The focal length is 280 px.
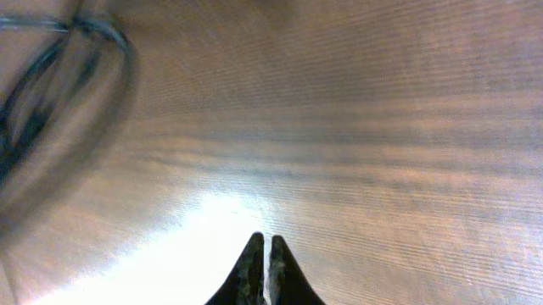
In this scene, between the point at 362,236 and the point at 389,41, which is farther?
the point at 362,236

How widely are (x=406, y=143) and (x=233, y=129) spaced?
97 millimetres

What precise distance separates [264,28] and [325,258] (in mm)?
128

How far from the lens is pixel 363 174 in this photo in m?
0.129

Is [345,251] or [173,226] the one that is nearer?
[345,251]

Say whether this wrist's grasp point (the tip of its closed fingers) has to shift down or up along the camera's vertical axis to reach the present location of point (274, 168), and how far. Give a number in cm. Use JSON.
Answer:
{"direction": "up", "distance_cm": 2.5}

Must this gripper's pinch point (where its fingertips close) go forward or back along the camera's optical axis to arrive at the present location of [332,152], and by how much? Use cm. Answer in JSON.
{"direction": "forward", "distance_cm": 4.2}

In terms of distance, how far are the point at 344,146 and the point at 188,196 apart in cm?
12.8

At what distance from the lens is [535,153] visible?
0.310ft

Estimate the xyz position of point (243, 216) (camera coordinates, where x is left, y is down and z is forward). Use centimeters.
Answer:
(1.7, 4.2, 17.9)

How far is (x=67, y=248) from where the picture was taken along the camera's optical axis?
0.386 metres

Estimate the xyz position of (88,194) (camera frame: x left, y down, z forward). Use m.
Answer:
(0.204, 0.049, 0.309)

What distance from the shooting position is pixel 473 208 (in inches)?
4.23

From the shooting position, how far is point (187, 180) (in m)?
0.205

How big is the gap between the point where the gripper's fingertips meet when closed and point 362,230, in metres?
0.062

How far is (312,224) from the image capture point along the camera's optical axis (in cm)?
15.0

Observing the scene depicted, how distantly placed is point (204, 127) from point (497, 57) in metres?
0.152

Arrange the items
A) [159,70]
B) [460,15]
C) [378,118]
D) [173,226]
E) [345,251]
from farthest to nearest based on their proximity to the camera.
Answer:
[173,226] → [159,70] → [345,251] → [378,118] → [460,15]

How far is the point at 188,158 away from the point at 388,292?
0.148m

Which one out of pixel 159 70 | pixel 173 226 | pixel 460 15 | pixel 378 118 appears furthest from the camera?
pixel 173 226

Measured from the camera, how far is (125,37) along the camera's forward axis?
21.4cm

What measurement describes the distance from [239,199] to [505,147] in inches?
5.31

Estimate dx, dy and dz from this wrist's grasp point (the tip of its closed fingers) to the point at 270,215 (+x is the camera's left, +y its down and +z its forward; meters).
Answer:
(-0.001, 0.004, 0.071)

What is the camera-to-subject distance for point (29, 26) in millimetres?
308

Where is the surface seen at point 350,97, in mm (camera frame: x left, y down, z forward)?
(-37, -25, 126)

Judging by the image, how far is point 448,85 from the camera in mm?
105

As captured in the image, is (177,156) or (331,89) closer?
(331,89)
